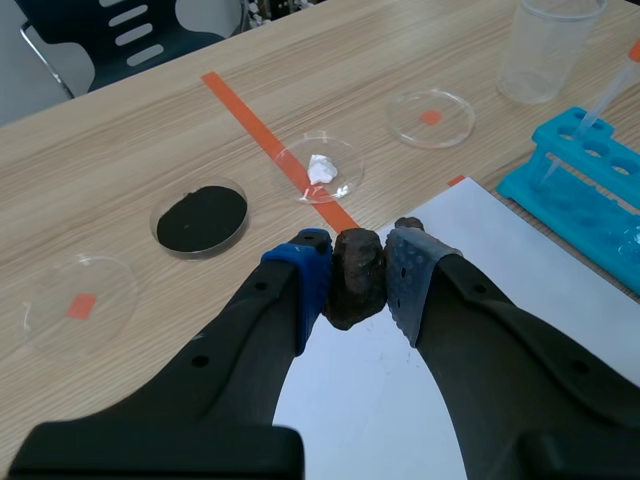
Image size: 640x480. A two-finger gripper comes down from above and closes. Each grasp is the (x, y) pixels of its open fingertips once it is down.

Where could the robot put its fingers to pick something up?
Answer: [[298, 175], [347, 170]]

